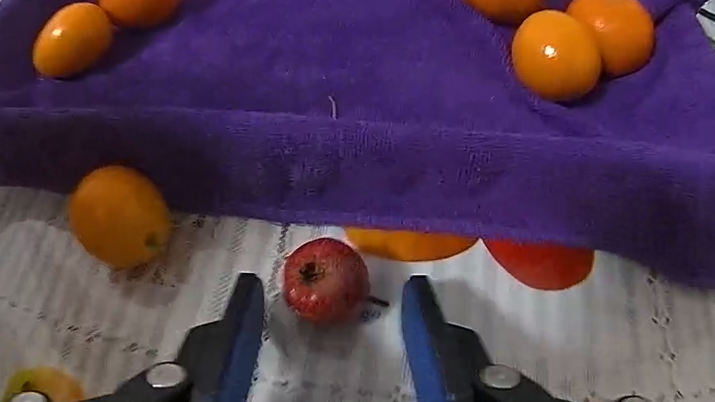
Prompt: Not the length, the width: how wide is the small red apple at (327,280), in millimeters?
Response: 23 millimeters

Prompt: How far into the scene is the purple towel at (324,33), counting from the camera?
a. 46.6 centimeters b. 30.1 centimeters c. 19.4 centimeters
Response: c. 19.4 centimeters

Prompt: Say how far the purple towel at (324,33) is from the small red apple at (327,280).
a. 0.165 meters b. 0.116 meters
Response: b. 0.116 meters

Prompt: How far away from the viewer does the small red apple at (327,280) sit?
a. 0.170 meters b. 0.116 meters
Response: b. 0.116 meters

